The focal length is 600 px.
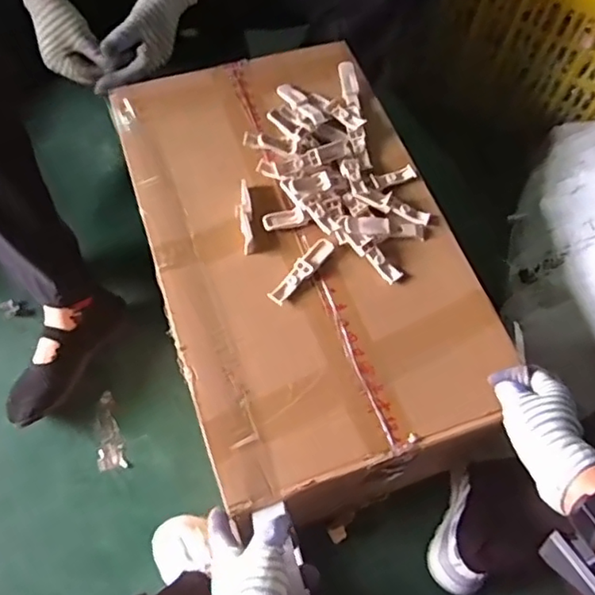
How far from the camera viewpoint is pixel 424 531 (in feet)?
2.910

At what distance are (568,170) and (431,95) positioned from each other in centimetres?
33.0

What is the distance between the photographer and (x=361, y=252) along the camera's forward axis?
2.313 ft

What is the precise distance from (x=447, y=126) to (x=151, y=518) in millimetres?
875

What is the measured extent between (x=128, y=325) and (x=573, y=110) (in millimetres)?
895

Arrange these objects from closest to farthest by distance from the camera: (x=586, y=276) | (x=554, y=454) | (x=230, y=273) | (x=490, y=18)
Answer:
(x=554, y=454)
(x=230, y=273)
(x=586, y=276)
(x=490, y=18)

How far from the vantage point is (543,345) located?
805mm

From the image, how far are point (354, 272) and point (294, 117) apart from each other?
0.764 ft

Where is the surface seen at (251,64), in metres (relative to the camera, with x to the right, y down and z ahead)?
(-0.066, -0.329, 0.849)

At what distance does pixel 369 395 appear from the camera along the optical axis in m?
0.637

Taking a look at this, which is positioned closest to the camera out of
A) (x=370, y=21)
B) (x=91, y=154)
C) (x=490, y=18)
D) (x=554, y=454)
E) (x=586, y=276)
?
(x=554, y=454)

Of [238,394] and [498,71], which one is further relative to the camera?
[498,71]

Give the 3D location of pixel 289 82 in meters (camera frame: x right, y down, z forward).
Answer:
(-0.012, -0.304, 0.847)

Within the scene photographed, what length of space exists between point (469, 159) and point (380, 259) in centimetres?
58.0

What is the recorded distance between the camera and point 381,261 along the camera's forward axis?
70.5 cm

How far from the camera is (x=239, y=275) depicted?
0.696 metres

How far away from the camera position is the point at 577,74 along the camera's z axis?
1.065 meters

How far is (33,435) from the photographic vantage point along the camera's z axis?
94.3 centimetres

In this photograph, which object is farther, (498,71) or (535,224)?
(498,71)

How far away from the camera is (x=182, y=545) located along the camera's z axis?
791 mm

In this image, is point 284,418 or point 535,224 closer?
point 284,418

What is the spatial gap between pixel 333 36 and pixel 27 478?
82.0 cm

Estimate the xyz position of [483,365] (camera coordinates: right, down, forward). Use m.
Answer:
(0.206, 0.075, 0.664)
